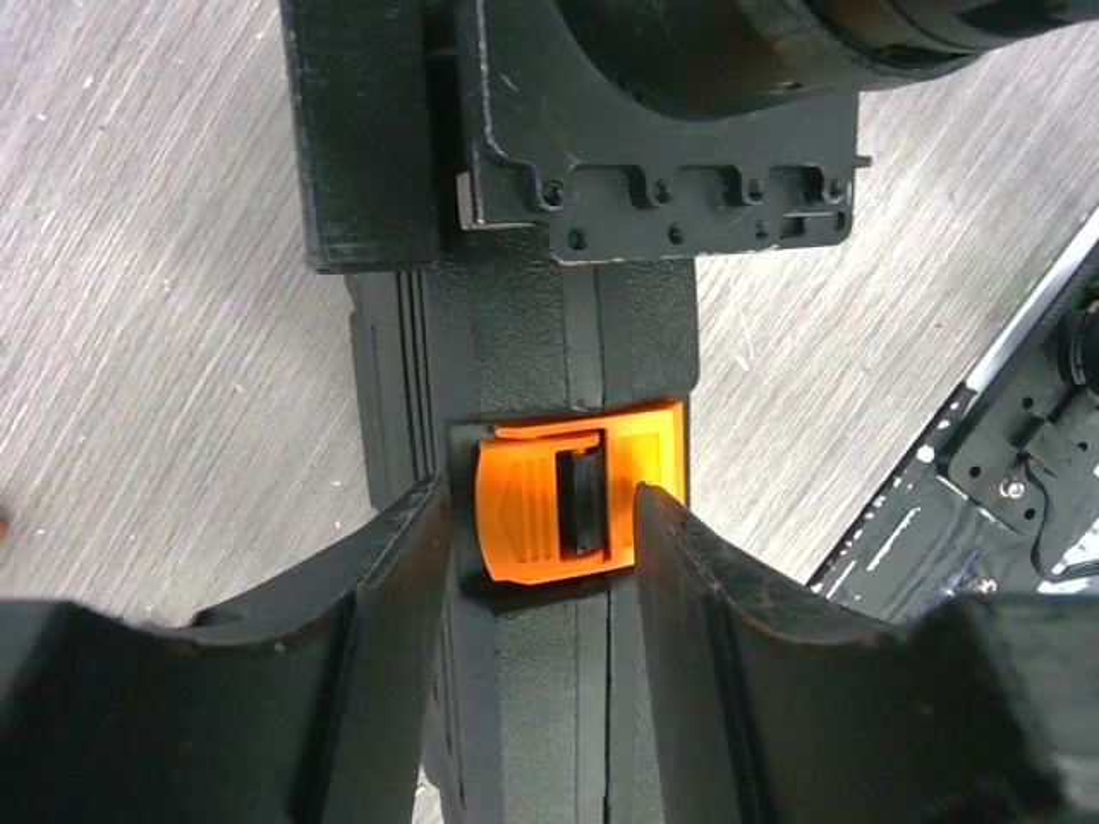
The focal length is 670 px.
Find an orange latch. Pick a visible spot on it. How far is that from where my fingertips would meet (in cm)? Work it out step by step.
Where the fingertips would meet: pixel (539, 491), depth ≈ 14.9 cm
Orange latch: pixel (643, 447), depth ≈ 14.8 cm
Forward = object depth - fingertip depth = 14.8 - 14.9 = -0.1 cm
Right of the fingertips ≈ 2.3 cm
Down from the fingertips ≈ -1.0 cm
Straight-line distance = sqrt(forward^2 + right^2 + down^2) = sqrt((-0.1)^2 + 2.3^2 + (-1.0)^2) = 2.5 cm
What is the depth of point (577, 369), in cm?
14.1
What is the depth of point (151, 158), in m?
0.25
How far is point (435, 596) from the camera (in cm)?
12.9
